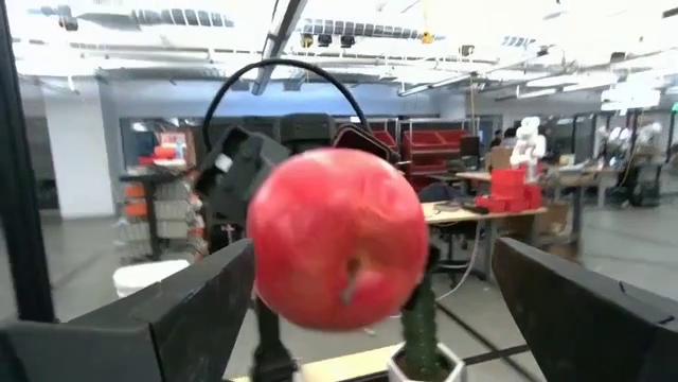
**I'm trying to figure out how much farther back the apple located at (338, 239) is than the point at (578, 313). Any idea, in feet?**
0.2 feet

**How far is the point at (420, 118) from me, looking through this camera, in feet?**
18.4 feet

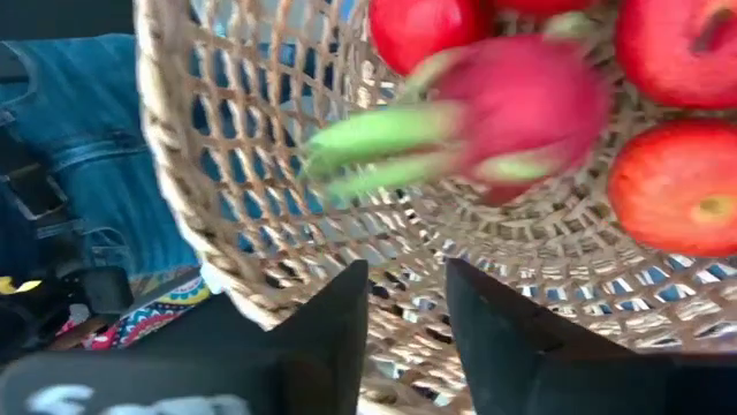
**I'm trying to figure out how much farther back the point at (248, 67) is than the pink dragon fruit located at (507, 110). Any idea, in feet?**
0.2 feet

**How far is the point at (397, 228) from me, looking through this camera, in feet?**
1.1 feet

